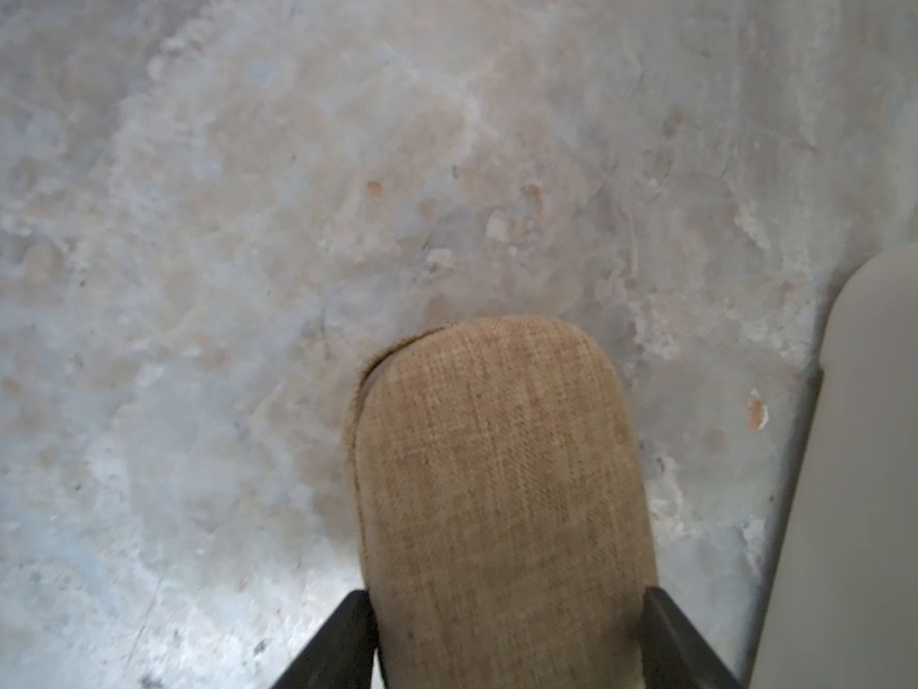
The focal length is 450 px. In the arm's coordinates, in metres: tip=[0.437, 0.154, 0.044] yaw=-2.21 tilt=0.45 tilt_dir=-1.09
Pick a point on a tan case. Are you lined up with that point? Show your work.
Tan case: pixel (501, 483)
Where the gripper would land: (502, 610)
Gap right in the picture ≈ -0.002 m
Gap up in the picture ≈ 0.027 m
Picture right, in the arm's axes = (cos(yaw), sin(yaw)) = (cos(-2.21), sin(-2.21)) = (-0.597, -0.803)
Picture up, in the arm's axes = (-sin(yaw), cos(yaw)) = (0.803, -0.597)
Move = gap right * picture right + gap up * picture up = -0.002 * (-0.597, -0.803) + 0.027 * (0.803, -0.597) = (0.023, -0.015) m
New position = tip + move = (0.437, 0.154) + (0.023, -0.015) = (0.460, 0.139) m
Distance to move = sqrt(0.023^2 + (-0.015)^2) = 0.027 m
Lined up (within 0.02 m)? 0.027 >= 0.02, so no
